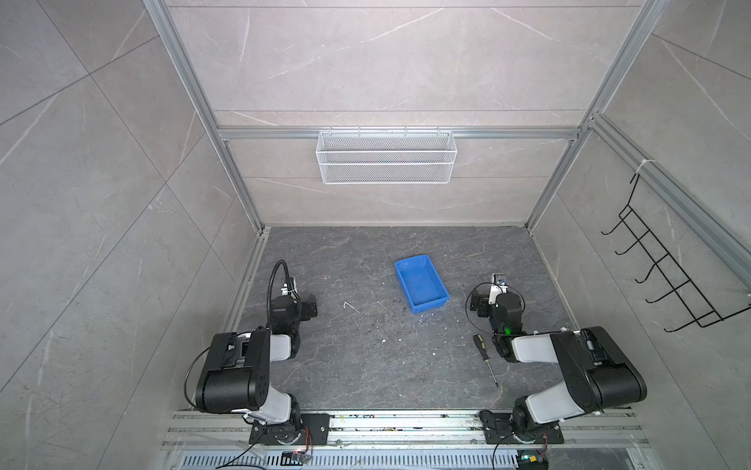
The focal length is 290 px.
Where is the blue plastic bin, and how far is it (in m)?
(422, 285), 1.007 m
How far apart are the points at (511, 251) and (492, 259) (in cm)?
10.2
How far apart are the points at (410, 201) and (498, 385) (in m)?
0.72
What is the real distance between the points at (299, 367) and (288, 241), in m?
0.52
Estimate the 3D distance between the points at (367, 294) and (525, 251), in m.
0.67
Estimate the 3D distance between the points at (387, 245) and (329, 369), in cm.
52.0
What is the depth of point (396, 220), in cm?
126.3
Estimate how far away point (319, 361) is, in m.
0.87
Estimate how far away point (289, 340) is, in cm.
68.1
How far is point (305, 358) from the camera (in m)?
0.88
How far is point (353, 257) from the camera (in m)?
1.13
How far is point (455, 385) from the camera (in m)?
0.82
